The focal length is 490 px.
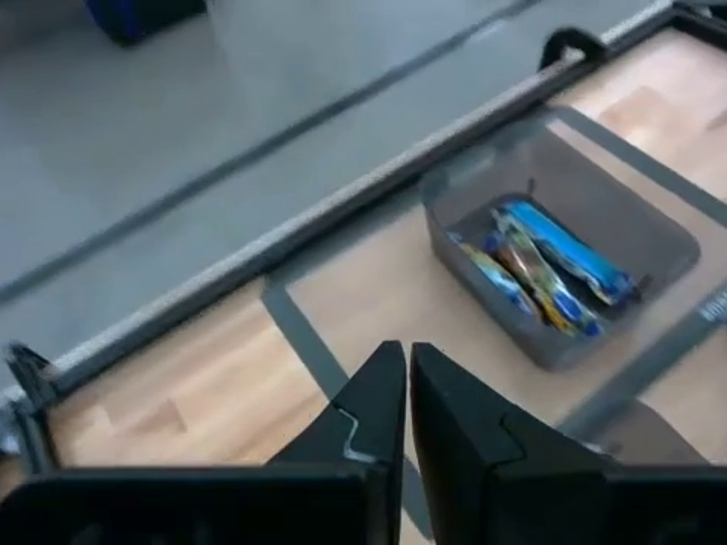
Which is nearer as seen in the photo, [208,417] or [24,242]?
[208,417]

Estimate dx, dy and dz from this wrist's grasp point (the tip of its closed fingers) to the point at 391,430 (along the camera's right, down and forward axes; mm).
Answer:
(-6, 1, -43)

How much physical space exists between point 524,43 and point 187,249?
1589 mm

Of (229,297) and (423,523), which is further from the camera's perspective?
(229,297)

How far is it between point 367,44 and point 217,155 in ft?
2.82

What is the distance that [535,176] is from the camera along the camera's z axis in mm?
493

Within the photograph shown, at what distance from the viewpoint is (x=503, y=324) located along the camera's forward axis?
425 millimetres

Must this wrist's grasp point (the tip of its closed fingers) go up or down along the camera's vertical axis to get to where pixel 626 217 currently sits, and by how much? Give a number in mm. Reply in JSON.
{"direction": "up", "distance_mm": 66}

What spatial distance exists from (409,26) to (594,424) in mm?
2217

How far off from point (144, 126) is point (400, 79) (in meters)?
1.08

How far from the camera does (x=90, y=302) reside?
1564 mm

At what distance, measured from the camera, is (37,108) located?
7.248 ft

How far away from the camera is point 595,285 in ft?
1.39

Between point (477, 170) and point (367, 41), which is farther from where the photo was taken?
point (367, 41)

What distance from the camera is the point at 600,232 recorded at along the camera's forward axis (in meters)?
0.44

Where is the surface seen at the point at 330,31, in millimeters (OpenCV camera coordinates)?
(-153, -1125, 2285)

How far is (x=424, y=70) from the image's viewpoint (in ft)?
6.65

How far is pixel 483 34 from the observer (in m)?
2.12

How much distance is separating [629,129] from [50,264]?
179.0 centimetres

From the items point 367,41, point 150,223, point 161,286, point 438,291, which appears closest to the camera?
point 438,291

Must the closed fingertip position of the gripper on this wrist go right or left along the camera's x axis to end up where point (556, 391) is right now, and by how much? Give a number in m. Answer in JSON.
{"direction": "right", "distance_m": 0.147}

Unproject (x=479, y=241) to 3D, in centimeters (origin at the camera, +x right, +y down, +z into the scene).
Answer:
(11.1, -3.0, 47.5)

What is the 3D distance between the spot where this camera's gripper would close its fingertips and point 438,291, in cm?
35.7

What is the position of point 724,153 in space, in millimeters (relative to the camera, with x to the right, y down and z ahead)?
(380, -125, 513)

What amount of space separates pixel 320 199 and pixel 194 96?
2.944ft

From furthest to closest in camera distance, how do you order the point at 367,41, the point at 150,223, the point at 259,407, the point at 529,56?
the point at 367,41, the point at 529,56, the point at 150,223, the point at 259,407

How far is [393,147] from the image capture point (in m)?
1.79
